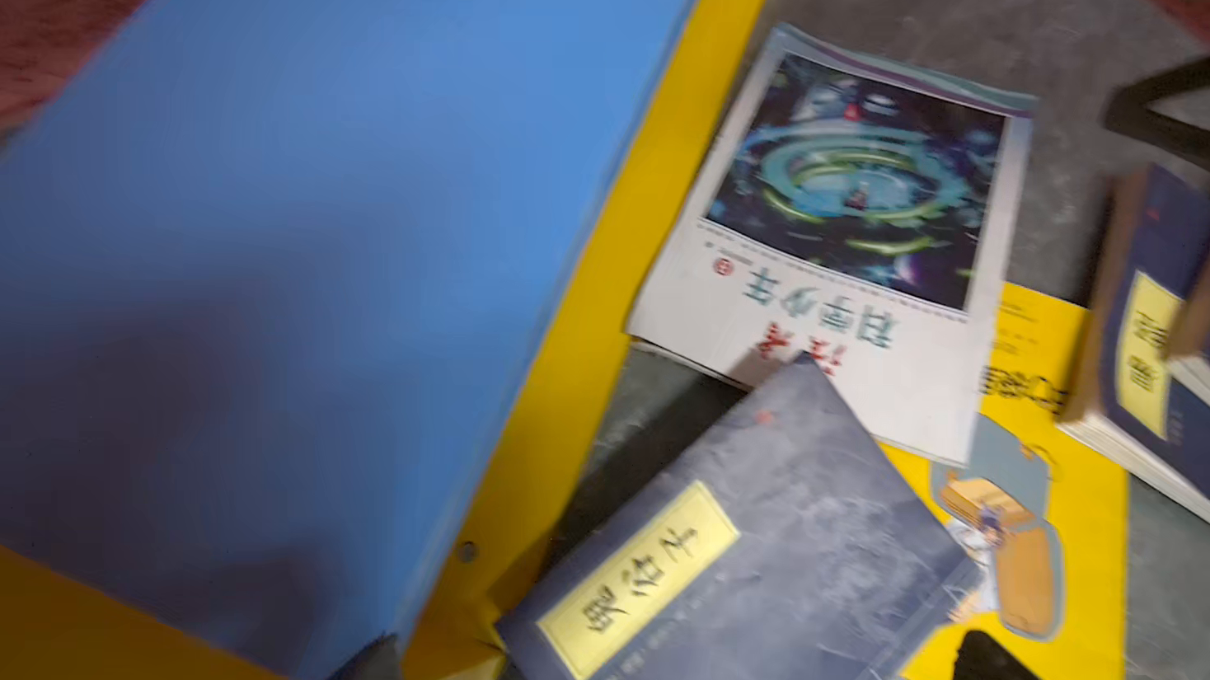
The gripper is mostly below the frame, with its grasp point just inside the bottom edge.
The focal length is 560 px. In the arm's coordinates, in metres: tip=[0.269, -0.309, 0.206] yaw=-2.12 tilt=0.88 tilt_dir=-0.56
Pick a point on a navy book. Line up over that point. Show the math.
Navy book: pixel (714, 631)
Going straight down, the gripper lands at: (666, 635)
Offset right in the picture ≈ 0.021 m
Offset up in the picture ≈ 0.001 m
Picture right, in the arm's axes = (cos(yaw), sin(yaw)) = (cos(-2.12), sin(-2.12)) = (-0.522, -0.853)
Picture up, in the arm's axes = (-sin(yaw), cos(yaw)) = (0.853, -0.522)
Move = offset right × picture right + offset up × picture up = 0.021 × (-0.522, -0.853) + 0.001 × (0.853, -0.522) = (-0.010, -0.018) m
Target = tip + move = (0.269, -0.309) + (-0.010, -0.018) = (0.259, -0.327) m
Length of the move = √((-0.010)² + (-0.018)²) = 0.021 m
Already lined up (within 0.02 m)? 0.021 ≥ 0.02, so no
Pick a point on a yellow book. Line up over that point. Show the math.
Yellow book: pixel (1033, 508)
Going straight down, the gripper lands at: (666, 635)
Offset right in the picture ≈ 0.187 m
Offset up in the picture ≈ 0.053 m
Picture right, in the arm's axes = (cos(yaw), sin(yaw)) = (cos(-2.12), sin(-2.12)) = (-0.522, -0.853)
Picture up, in the arm's axes = (-sin(yaw), cos(yaw)) = (0.853, -0.522)
Move = offset right × picture right + offset up × picture up = 0.187 × (-0.522, -0.853) + 0.053 × (0.853, -0.522) = (-0.052, -0.187) m
Target = tip + move = (0.269, -0.309) + (-0.052, -0.187) = (0.217, -0.496) m
Length of the move = √((-0.052)² + (-0.187)²) = 0.194 m
Already lined up (within 0.02 m)? 0.194 ≥ 0.02, so no
